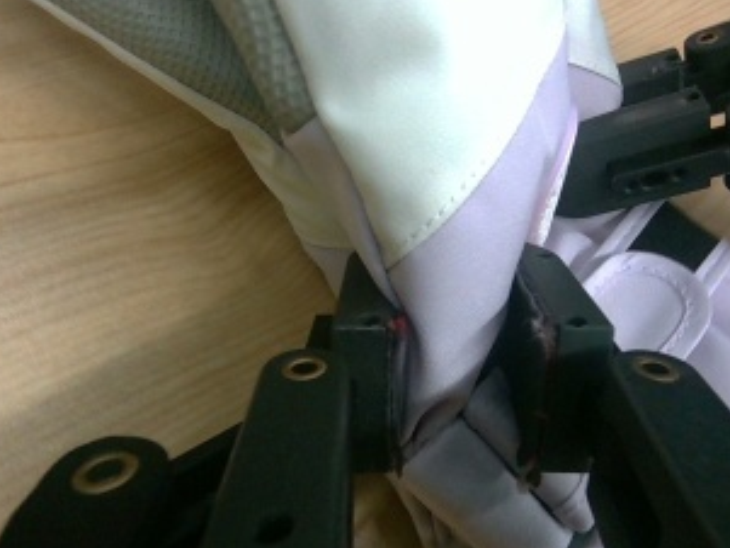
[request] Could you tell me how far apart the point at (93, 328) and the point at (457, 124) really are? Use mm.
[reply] 86 mm
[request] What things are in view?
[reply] Pale fabric item, black gripper parts, wood-grain surface
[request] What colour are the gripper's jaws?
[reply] The gripper's jaws are black.
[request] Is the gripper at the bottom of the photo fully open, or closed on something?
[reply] Closed on something
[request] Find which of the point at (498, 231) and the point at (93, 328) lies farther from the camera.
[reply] the point at (93, 328)
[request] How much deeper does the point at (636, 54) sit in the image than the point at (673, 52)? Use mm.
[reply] 93 mm
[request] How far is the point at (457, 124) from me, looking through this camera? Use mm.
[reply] 70 mm
